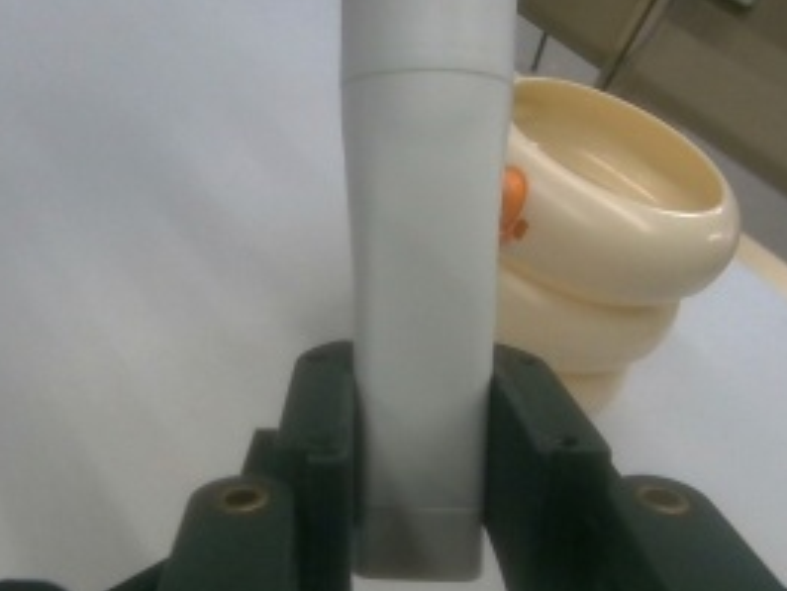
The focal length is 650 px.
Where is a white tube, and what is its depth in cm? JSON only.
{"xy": [423, 274], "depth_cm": 8.4}
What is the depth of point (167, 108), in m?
0.34
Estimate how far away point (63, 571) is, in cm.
17.0
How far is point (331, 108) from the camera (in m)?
0.39
